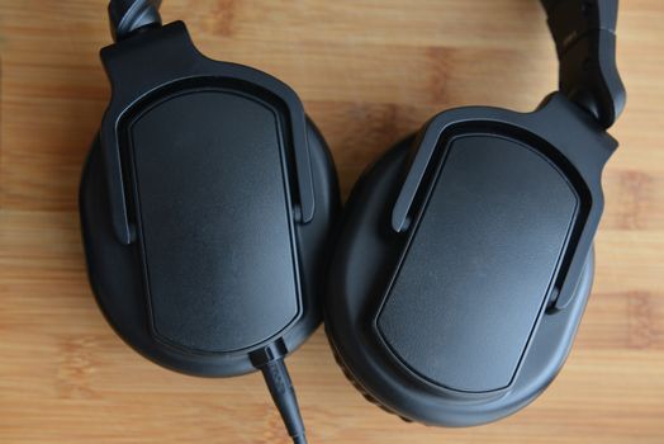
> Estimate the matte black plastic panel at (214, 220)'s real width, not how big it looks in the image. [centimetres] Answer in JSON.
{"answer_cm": 4.8}
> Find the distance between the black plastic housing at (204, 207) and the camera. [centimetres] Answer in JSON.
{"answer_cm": 35.2}
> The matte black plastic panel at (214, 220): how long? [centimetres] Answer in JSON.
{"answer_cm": 8.3}
